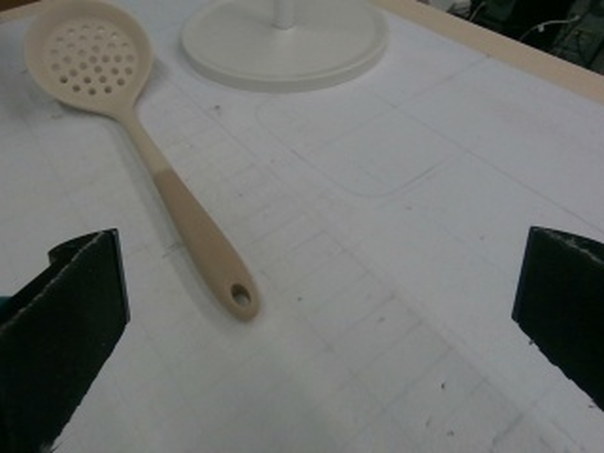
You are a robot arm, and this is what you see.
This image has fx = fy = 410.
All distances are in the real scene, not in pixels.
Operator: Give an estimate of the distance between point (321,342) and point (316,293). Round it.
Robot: about 0.03 m
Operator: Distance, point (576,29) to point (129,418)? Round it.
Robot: about 1.72 m
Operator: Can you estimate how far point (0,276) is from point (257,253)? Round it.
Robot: about 0.15 m
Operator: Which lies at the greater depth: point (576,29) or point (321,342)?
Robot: point (576,29)
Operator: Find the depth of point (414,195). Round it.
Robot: about 0.28 m
